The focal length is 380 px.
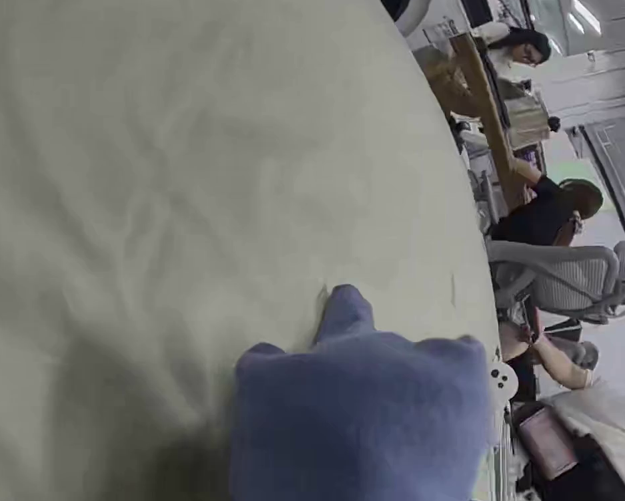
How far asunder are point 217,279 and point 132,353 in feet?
0.14

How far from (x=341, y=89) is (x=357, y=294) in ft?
0.60

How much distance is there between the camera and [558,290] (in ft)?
3.84

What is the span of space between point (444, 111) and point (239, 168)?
83.20 inches

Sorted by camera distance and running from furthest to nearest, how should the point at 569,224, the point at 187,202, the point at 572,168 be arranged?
the point at 572,168 > the point at 569,224 > the point at 187,202

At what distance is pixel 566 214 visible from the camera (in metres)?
1.36

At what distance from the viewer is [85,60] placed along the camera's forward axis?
0.10m

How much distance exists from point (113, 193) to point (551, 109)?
279.84 inches

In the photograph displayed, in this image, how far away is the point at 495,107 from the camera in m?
1.32

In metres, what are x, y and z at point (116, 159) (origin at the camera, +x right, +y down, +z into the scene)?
(-0.060, -0.030, 0.107)

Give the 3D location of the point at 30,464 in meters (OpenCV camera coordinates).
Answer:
(-0.065, 0.044, 0.061)

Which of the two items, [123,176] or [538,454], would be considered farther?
[538,454]

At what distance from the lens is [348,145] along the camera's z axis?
0.27 m

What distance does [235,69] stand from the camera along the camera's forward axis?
6.81 inches

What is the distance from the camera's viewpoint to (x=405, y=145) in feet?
1.45

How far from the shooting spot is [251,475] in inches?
2.58

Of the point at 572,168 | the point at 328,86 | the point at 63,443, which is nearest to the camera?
the point at 63,443

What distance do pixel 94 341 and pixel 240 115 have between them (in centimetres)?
11.9

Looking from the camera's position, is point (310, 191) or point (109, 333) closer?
point (109, 333)

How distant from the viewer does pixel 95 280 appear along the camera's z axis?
9.2cm

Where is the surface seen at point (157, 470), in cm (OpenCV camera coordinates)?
(-4.5, 5.9, 8.7)

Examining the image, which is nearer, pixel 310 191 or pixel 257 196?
pixel 257 196

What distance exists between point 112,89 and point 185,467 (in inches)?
4.75
